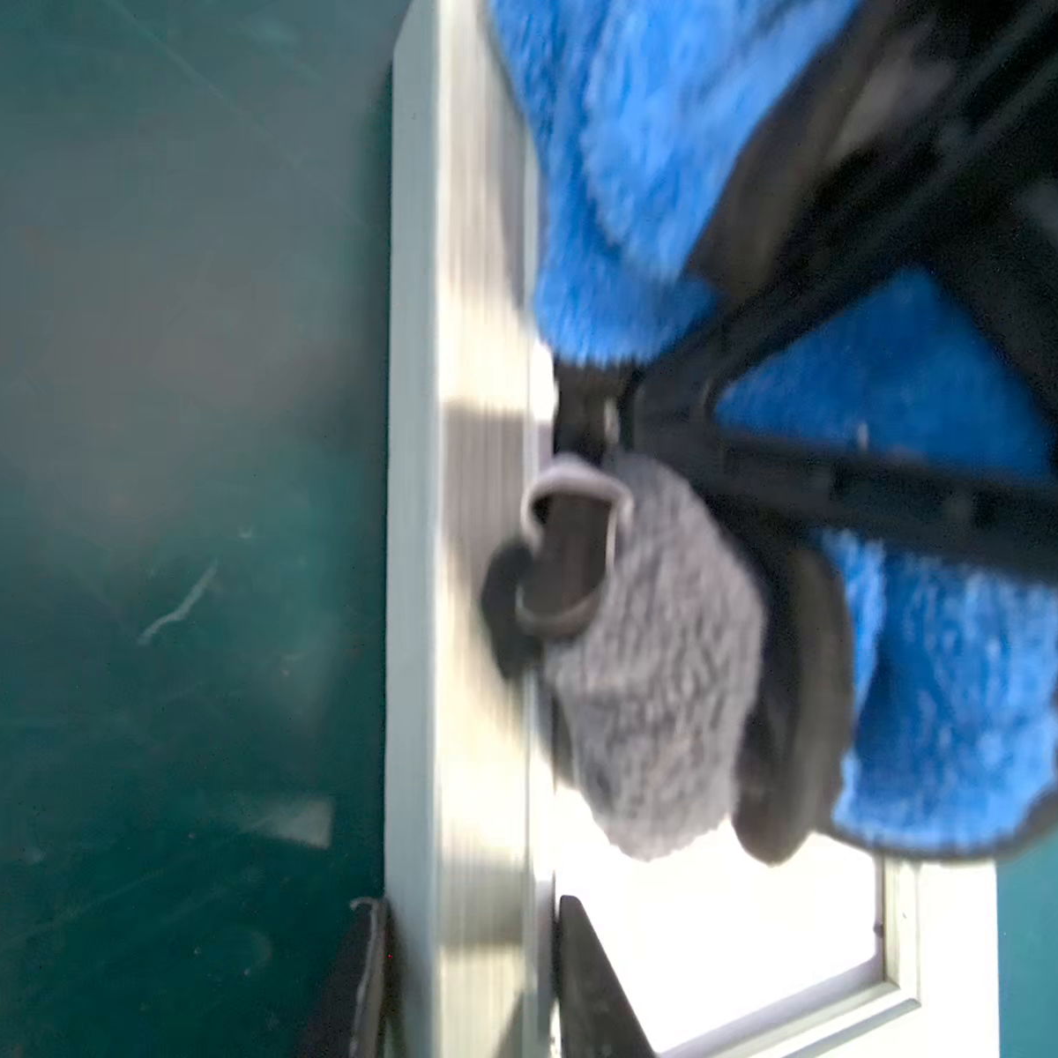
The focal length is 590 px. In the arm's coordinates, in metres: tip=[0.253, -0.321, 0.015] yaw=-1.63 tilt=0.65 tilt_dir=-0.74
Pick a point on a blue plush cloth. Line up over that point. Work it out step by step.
Blue plush cloth: at (639, 138)
Spot straight below the gripper: (470, 882)
Offset right in the image ≈ 0.005 m
Offset up in the image ≈ 0.092 m
Image right, in the arm's axes = (cos(yaw), sin(yaw)) = (cos(-1.63), sin(-1.63)) = (-0.059, -0.998)
Image up, in the arm's axes = (-sin(yaw), cos(yaw)) = (0.998, -0.059)
Move = offset right × image right + offset up × image up = 0.005 × (-0.059, -0.998) + 0.092 × (0.998, -0.059) = (0.092, -0.010) m
Target = tip + move = (0.253, -0.321) + (0.092, -0.010) = (0.345, -0.331) m
Distance to move = √(0.092² + (-0.010)²) = 0.093 m
Lined up already (within 0.02 m)? 0.093 ≥ 0.02, so no
